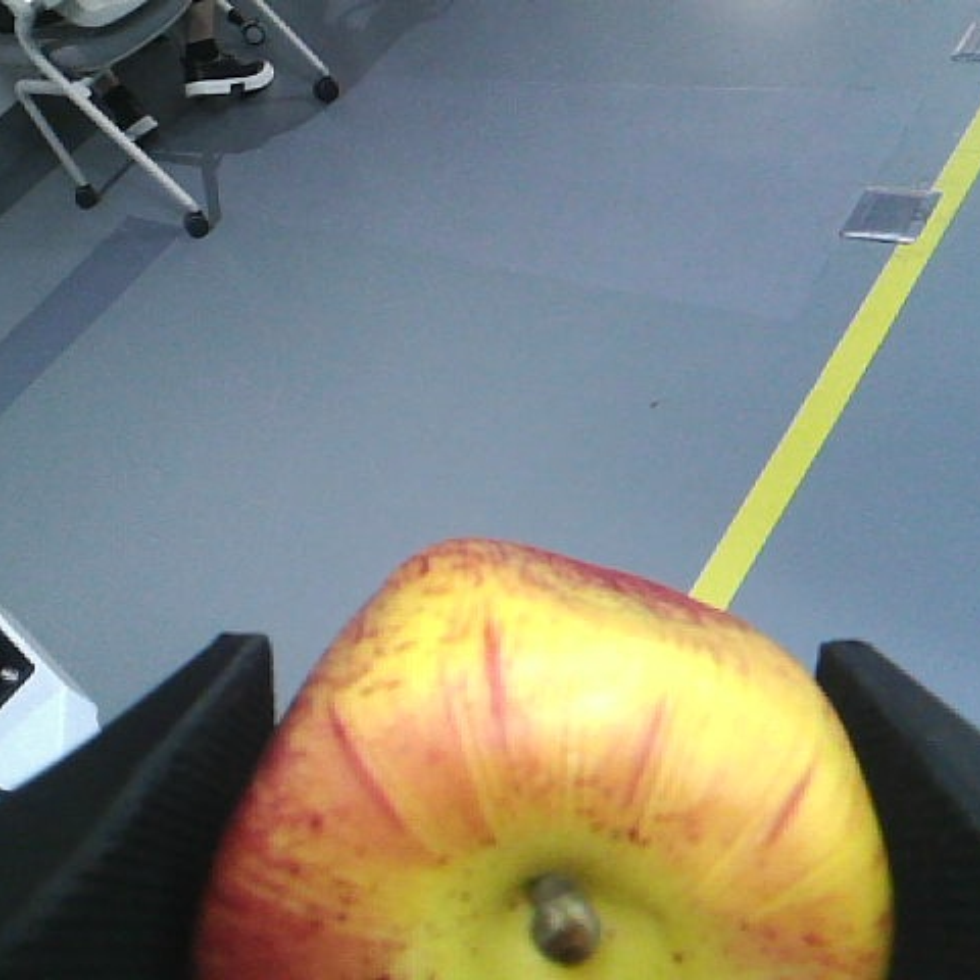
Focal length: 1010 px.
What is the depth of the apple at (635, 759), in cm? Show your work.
Real size ≈ 5.7 cm
Edge pixels: (264, 759), (854, 759)
Apparent size = 854 − 264 = 590 px
Distance = focal length × real size / apparent size = 1010 × 5.7 / 590 = 9.8 cm
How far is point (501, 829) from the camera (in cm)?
9.2
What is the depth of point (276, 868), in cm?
8.8
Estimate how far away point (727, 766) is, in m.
0.094
